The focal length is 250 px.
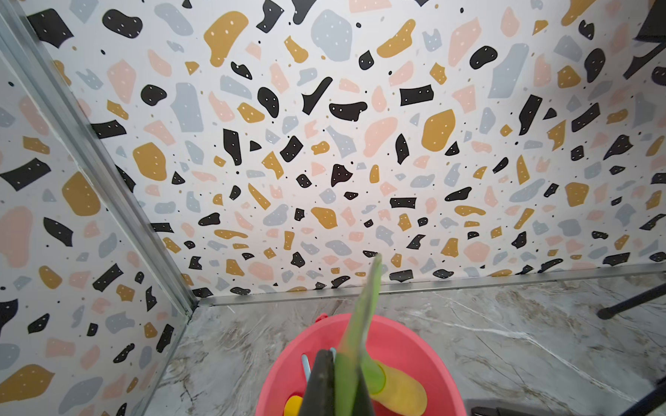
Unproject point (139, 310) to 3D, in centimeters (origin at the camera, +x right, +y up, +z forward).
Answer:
(-38.7, -19.2, 50.3)

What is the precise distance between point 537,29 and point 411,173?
0.252 m

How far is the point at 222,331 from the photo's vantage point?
53.3 cm

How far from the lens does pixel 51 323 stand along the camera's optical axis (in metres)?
0.362

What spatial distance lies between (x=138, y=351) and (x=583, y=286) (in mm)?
928

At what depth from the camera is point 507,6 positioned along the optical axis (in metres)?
0.348

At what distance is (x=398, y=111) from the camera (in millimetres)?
415

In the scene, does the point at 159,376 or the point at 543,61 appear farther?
the point at 159,376

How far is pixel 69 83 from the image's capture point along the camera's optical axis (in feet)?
1.287

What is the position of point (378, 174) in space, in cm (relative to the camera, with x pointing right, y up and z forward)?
(8.5, 5.6, 47.0)

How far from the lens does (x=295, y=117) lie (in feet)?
1.372

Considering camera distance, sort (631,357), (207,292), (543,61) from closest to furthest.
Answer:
(543,61) → (631,357) → (207,292)

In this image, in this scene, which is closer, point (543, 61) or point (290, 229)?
point (543, 61)

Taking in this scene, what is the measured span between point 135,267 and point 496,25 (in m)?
0.732

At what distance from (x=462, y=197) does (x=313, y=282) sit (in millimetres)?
375

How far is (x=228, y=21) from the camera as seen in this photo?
35.5cm

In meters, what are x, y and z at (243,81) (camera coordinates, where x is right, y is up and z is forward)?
(-0.134, 0.178, 0.392)

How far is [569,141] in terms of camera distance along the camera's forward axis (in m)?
0.434

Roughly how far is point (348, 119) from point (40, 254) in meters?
0.486

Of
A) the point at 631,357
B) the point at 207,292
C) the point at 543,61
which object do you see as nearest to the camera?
the point at 543,61

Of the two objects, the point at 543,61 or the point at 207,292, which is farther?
the point at 207,292

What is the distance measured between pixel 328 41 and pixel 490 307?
54.9 centimetres

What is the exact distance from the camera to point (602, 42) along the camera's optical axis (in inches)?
14.37
